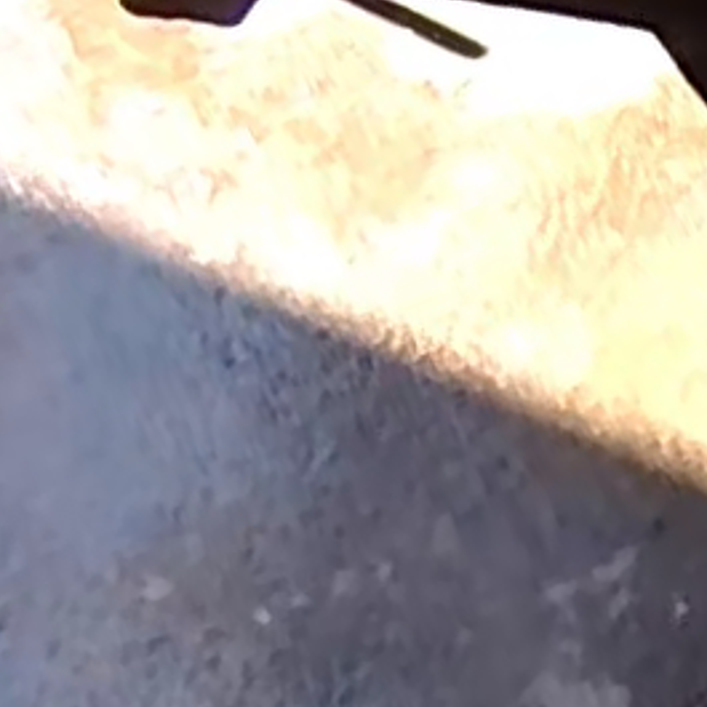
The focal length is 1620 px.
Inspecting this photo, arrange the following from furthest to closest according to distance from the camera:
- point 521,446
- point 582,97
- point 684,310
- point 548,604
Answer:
point 582,97 → point 684,310 → point 521,446 → point 548,604

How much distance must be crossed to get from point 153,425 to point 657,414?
34.5 centimetres

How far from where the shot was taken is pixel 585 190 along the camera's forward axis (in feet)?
4.228

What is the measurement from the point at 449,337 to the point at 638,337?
135 millimetres

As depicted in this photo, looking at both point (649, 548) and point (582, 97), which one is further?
point (582, 97)

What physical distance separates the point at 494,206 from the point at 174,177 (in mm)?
257

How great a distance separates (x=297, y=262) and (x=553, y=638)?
39.4cm

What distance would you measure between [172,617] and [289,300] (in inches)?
11.52

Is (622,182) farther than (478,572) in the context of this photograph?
Yes

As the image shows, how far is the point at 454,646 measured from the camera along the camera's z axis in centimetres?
95.7

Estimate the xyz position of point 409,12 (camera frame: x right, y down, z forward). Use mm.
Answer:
(49, -300, 1450)

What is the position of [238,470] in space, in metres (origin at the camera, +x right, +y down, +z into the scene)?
(-0.077, 0.078, 1.078)

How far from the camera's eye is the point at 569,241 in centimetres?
124.9

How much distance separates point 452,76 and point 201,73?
0.214 meters

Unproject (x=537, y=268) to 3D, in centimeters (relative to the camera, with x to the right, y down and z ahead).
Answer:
(13.8, -6.4, 123.1)

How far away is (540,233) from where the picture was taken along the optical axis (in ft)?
4.105

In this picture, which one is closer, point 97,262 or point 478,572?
point 478,572

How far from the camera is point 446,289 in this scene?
119.0 centimetres

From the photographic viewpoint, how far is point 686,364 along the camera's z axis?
45.63 inches

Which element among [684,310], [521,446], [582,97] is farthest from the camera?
[582,97]

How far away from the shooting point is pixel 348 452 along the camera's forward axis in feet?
3.579

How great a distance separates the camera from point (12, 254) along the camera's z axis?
124.3cm

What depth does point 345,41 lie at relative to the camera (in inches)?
55.86
